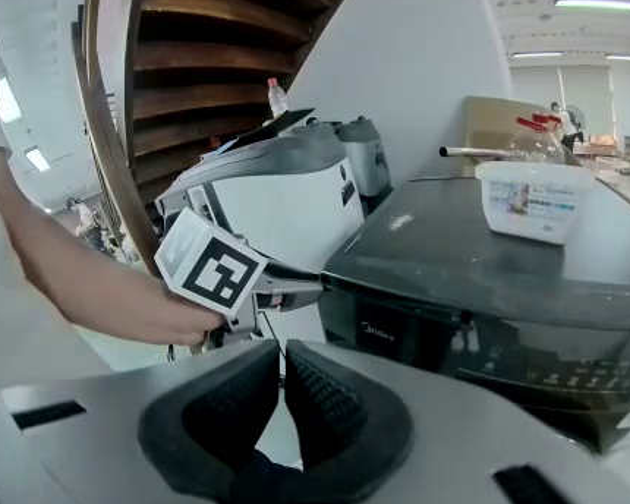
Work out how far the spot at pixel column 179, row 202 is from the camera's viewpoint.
61.0 centimeters
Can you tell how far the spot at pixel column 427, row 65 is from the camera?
104.0 centimeters
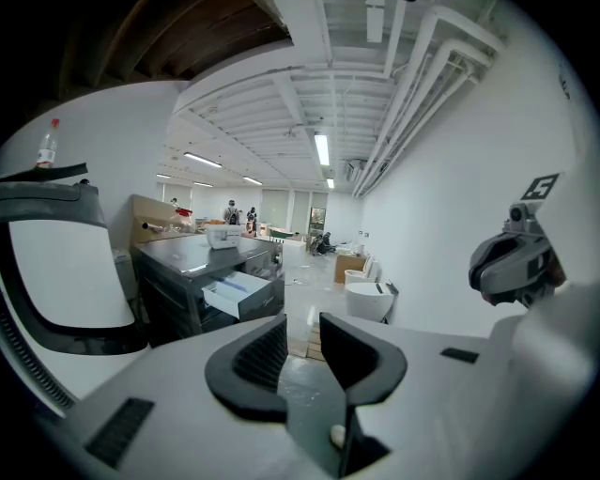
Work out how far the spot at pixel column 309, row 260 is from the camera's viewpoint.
420.2 centimeters
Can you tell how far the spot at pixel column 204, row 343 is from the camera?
5.9 centimeters
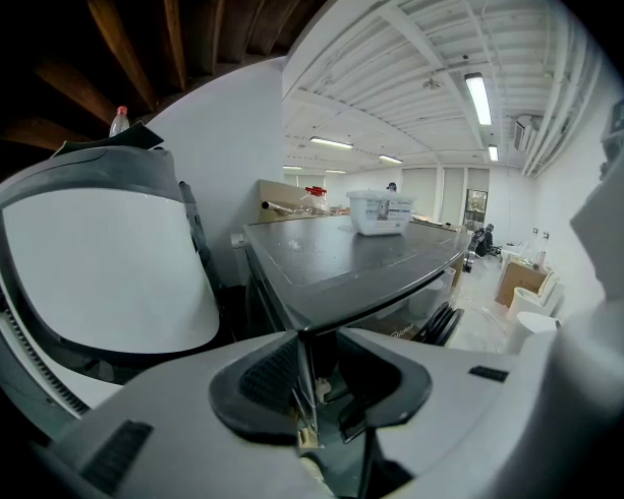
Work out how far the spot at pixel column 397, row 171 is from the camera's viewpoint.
433.2 centimeters
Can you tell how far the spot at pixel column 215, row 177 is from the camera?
111.7 centimeters
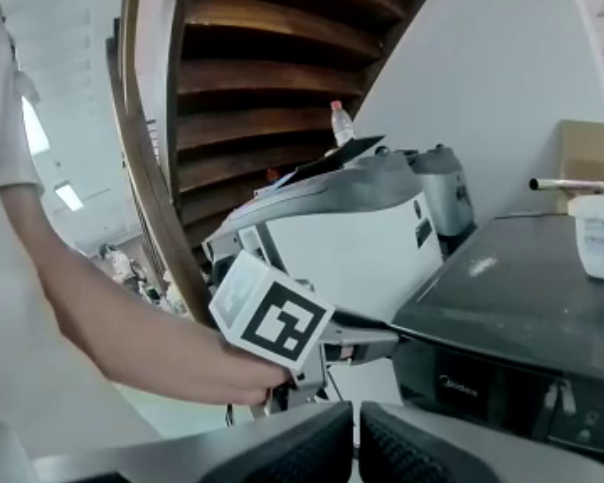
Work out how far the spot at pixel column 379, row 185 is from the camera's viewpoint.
55.7 centimeters
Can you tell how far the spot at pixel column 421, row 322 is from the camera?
27.4 centimeters
